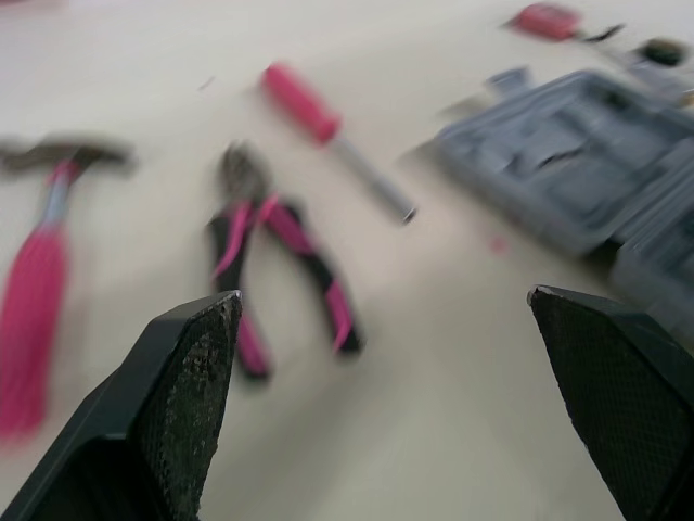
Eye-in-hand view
> Less than 0.098 metres between the lens and the pliers at (291, 227)? Yes or no?
No.
> Kindly provide the distance between the surface at (486, 246) and the pliers at (291, 227).
0.11 metres.
> Tell me how far into the scene the surface at (524, 261) sits, measured from the camera.
0.23 metres.
> Which sits further from the lens, the surface at (572, 78) or the surface at (665, 429)?
The surface at (572, 78).
